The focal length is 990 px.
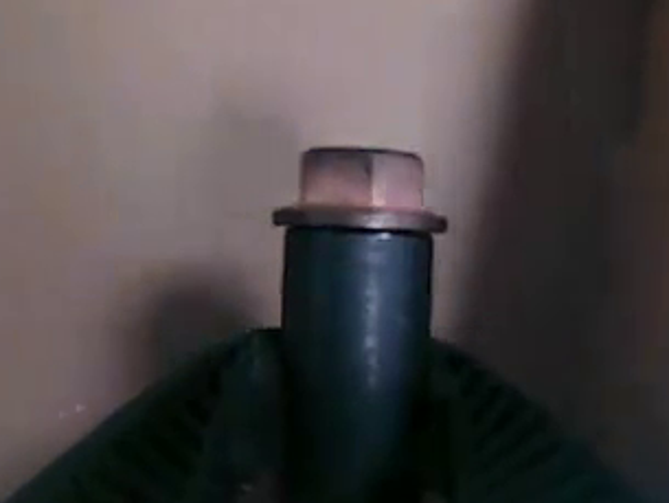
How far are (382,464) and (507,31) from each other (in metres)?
0.092

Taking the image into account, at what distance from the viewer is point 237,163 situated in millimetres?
172

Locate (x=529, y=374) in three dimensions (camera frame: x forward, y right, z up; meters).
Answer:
(0.166, 0.033, -0.021)

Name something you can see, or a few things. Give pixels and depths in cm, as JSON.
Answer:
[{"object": "bolt", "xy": [356, 187], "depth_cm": 12.5}]

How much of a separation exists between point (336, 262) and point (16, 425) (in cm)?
6.8

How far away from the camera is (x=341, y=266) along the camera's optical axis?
0.124m

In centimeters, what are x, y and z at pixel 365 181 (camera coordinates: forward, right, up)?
(12.5, 0.4, 0.9)

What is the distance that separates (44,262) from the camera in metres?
0.168

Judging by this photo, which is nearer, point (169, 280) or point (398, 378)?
point (398, 378)

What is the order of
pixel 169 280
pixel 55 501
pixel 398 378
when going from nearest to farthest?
1. pixel 55 501
2. pixel 398 378
3. pixel 169 280

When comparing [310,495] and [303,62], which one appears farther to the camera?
[303,62]

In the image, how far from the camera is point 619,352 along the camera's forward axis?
15.4cm

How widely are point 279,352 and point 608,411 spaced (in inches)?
2.19

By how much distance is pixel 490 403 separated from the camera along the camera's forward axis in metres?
0.119

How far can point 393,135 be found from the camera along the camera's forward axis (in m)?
0.175

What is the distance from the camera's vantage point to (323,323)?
125 millimetres

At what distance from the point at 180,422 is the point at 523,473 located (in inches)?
1.51

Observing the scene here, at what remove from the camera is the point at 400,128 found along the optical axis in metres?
0.176
